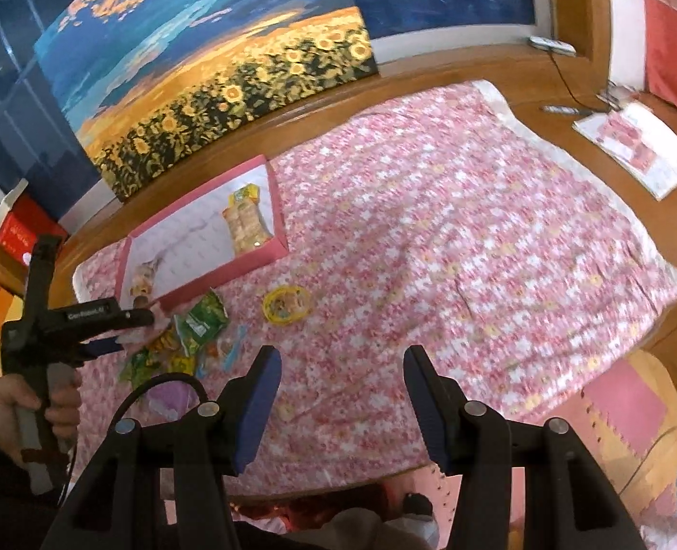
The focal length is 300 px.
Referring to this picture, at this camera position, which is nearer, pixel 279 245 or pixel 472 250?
pixel 472 250

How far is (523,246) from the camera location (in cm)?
23.7

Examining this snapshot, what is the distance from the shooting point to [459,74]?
0.356 m

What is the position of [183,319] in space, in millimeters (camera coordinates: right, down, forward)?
(-165, 47, 283)

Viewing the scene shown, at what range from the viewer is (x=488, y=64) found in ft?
1.145

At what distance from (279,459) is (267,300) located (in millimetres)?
147

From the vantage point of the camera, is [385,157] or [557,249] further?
[385,157]

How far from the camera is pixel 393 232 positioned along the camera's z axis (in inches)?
11.54

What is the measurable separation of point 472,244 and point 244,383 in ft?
0.782

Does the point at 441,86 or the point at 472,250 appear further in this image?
the point at 441,86

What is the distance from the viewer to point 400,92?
37.3cm

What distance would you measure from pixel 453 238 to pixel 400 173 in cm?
11.8

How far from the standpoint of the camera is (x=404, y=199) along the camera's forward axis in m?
0.315

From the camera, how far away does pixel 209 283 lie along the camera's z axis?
1.044 ft

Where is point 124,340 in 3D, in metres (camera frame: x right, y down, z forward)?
(-0.225, 0.068, 0.245)

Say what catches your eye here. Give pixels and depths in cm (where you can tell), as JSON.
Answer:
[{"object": "sunflower painting", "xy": [228, 79], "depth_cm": 34.1}, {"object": "pink-rimmed tray", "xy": [252, 261], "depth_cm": 31.3}, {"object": "red box", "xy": [19, 232]}, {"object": "booklet", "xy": [636, 146]}, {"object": "yellow round snack", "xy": [288, 304], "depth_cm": 27.0}]

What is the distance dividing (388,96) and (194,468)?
46.1 cm

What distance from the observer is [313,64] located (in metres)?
0.353
